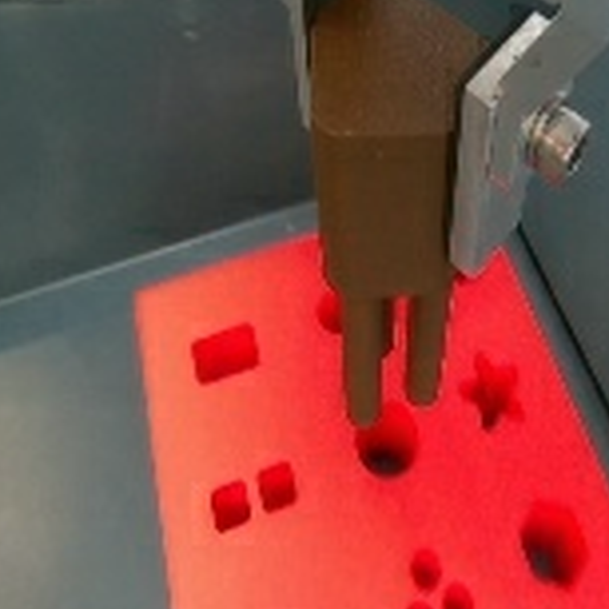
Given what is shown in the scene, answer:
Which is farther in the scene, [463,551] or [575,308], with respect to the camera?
[575,308]

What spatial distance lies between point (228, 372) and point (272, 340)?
4.0 cm

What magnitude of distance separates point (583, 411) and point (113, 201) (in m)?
0.337

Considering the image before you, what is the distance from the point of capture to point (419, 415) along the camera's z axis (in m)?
0.344

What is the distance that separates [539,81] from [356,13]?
50 millimetres

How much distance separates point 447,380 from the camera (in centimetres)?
35.4

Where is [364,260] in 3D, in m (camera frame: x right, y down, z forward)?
(0.015, -0.008, 0.154)

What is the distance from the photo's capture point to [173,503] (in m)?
0.331

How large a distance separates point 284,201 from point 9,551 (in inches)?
9.86

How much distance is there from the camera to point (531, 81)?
0.365 ft

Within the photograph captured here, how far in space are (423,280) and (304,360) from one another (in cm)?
21.0

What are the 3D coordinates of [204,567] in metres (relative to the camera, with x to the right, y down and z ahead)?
(-0.048, 0.098, 0.315)

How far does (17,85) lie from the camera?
39.1 centimetres

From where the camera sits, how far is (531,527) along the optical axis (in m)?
0.336

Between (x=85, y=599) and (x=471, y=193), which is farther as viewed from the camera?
(x=85, y=599)

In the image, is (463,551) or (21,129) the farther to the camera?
(21,129)

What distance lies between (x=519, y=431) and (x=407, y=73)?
245mm

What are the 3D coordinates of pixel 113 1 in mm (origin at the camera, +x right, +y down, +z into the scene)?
(-113, -136, 382)

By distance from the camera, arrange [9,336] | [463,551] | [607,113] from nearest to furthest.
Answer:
[463,551]
[607,113]
[9,336]

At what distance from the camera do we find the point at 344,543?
317mm

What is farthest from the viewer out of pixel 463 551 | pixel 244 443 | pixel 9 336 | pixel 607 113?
pixel 9 336

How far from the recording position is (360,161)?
13.2 centimetres

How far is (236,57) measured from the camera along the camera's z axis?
41.8cm
